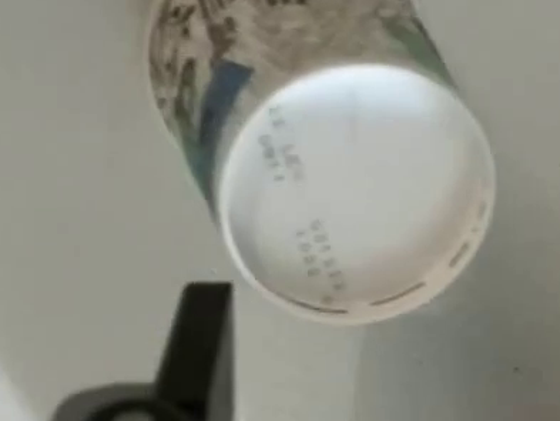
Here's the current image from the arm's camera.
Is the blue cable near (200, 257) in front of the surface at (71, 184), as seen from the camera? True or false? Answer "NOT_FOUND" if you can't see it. NOT_FOUND
Where in the image can you see an upside-down paper cup? Answer "NOT_FOUND" if you can't see it. (331, 140)
